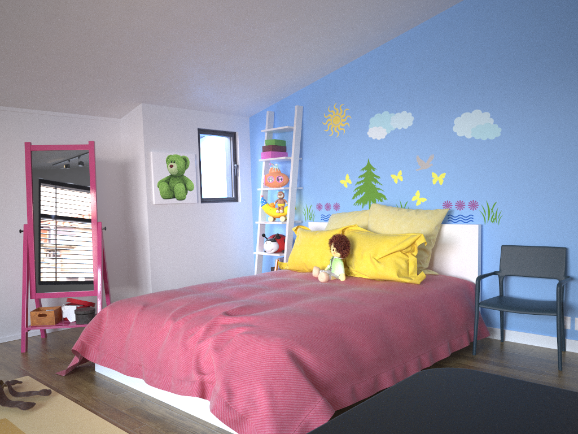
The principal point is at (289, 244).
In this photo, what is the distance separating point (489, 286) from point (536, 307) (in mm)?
544

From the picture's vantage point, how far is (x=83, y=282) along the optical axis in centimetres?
367

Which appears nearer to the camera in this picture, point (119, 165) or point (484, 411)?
point (484, 411)

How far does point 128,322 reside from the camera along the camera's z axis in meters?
2.79

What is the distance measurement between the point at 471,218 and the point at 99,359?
2623 mm

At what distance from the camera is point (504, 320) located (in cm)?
347

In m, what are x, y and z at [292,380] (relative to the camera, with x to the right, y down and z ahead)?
(0.01, 0.54, 2.01)

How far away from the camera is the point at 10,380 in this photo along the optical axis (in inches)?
117

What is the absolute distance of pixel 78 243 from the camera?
3673 millimetres

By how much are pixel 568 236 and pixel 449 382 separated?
2889 mm

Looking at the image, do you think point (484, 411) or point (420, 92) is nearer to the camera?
point (484, 411)

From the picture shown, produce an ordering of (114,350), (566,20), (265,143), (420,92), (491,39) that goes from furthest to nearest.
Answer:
(265,143) > (420,92) > (491,39) > (566,20) > (114,350)

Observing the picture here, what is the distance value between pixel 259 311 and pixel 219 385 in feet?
1.96

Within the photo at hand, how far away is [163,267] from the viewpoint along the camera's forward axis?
4.37 meters

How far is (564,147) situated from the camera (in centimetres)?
313

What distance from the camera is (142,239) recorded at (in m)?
4.32

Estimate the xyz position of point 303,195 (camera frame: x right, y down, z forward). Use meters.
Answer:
(0.14, -0.46, 4.62)

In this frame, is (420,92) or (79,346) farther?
(420,92)

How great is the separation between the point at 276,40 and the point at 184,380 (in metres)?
2.44

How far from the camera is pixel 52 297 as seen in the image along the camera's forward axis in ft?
12.0

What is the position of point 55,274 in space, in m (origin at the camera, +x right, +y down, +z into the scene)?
(-1.71, 0.22, 3.66)

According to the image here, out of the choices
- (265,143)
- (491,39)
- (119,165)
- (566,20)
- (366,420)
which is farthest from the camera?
(265,143)

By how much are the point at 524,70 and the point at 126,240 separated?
3.42 meters
